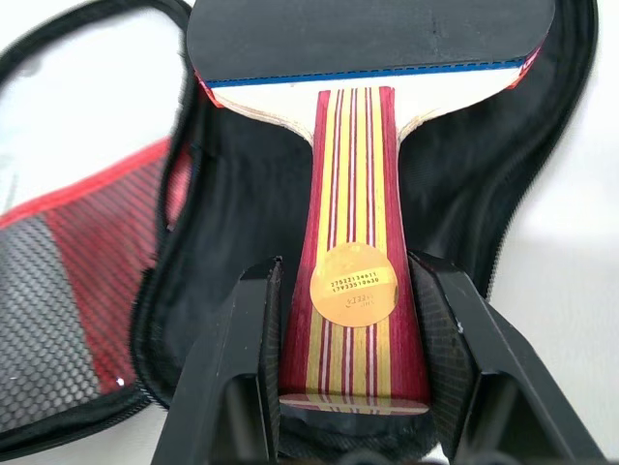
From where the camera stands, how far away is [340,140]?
10.8cm

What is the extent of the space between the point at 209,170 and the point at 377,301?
11.6 centimetres

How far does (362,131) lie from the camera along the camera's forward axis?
10.7cm

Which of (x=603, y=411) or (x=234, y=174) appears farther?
(x=234, y=174)

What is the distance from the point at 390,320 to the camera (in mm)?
79

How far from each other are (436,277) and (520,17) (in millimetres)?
93

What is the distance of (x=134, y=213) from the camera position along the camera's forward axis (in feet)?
0.576

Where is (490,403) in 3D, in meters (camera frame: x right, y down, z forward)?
(0.030, 0.027, 0.061)

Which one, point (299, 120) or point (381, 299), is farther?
point (299, 120)

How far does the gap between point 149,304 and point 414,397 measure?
11.2cm

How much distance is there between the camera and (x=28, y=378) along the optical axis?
152mm

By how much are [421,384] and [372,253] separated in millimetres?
29

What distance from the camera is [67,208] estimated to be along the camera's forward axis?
18.5 cm

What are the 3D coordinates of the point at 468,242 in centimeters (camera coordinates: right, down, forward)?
(5.9, 0.3, 13.6)

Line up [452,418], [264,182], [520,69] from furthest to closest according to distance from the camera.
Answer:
[264,182], [520,69], [452,418]

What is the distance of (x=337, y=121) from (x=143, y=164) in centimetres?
11.6

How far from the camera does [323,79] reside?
0.125m

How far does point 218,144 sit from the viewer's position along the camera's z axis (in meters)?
0.174

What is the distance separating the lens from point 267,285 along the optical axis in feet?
0.246

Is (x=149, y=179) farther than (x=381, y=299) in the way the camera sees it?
Yes

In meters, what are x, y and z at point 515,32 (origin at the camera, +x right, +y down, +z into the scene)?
(0.064, -0.061, 0.114)

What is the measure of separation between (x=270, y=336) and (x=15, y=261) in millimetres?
168

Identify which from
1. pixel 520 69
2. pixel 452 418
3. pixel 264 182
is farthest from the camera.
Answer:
pixel 264 182
